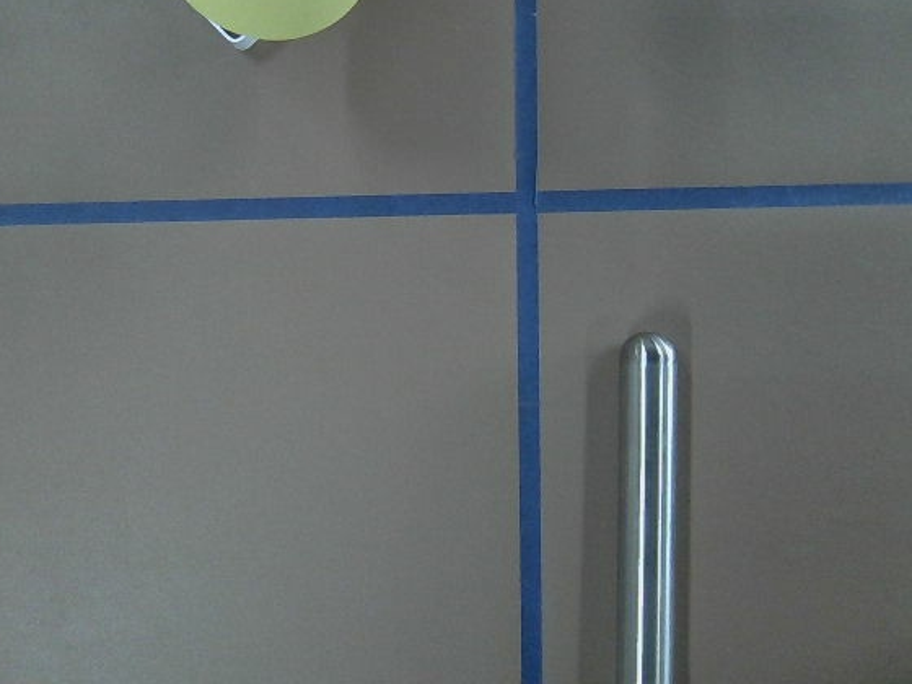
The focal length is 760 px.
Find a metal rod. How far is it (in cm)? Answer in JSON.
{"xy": [645, 660], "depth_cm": 34.5}
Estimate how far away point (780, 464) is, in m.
0.348
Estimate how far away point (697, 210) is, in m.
0.342
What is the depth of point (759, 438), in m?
0.348
